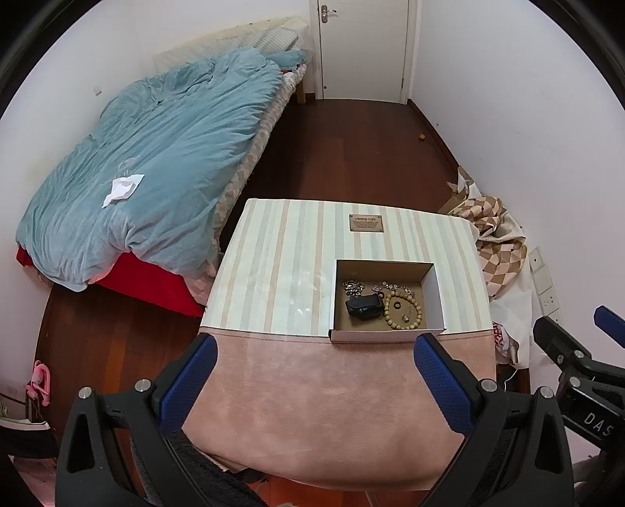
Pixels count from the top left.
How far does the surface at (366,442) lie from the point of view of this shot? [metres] 0.294 m
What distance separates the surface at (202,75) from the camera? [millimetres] 1175 mm
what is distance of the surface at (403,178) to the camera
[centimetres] 127.4 cm
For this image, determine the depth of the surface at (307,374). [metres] 0.361 m
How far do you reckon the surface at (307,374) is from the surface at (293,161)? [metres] 1.319 m
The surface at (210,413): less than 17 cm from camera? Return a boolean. False
